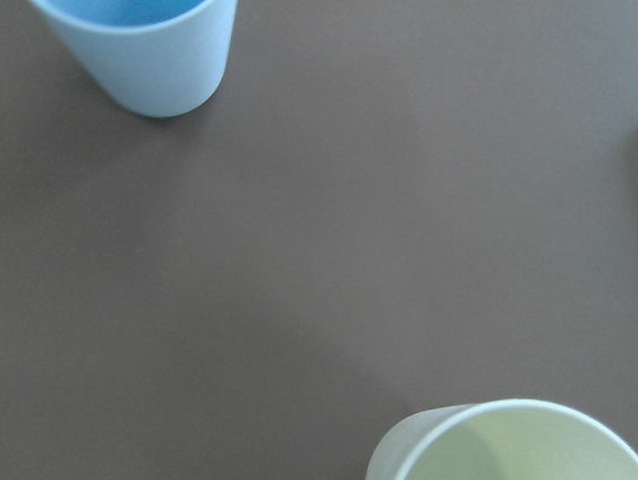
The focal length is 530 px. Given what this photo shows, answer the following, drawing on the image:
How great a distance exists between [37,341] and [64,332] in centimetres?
1.1

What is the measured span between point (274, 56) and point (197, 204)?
8.3cm

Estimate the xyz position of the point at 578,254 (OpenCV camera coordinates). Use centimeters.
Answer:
(12.8, 0.7, 26.1)

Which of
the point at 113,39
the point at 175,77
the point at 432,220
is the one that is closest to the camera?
the point at 113,39

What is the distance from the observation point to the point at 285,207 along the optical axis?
0.812 ft

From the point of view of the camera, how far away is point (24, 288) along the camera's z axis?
0.744ft

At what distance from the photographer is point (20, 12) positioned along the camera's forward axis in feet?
0.826

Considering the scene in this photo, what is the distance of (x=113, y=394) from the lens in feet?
0.729

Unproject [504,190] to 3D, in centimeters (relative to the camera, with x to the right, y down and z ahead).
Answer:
(9.2, -2.5, 26.3)

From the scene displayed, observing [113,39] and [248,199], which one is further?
[248,199]

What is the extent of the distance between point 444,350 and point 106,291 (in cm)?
15.1

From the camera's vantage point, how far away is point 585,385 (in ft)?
0.811

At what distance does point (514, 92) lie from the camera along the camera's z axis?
0.275 meters

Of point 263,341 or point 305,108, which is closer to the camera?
point 263,341

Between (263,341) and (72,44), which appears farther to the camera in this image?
(263,341)

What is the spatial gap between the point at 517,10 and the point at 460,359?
0.189 m

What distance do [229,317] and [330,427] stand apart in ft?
0.211

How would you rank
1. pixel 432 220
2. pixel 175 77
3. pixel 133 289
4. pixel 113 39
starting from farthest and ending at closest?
pixel 432 220 → pixel 133 289 → pixel 175 77 → pixel 113 39

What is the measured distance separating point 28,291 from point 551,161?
251 millimetres

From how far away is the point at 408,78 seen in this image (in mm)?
269

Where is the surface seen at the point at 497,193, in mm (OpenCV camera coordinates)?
(88, -23, 262)

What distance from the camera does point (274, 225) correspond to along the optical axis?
0.804ft

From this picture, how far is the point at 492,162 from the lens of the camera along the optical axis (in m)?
0.265
